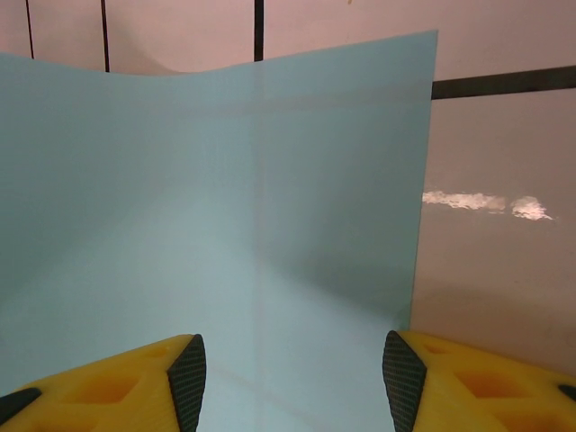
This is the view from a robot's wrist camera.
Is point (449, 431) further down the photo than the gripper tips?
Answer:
yes
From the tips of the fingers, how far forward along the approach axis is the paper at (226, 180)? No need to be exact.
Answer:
~5 cm
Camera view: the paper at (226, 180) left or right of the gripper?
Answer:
left
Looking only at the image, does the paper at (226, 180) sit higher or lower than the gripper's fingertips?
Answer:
higher
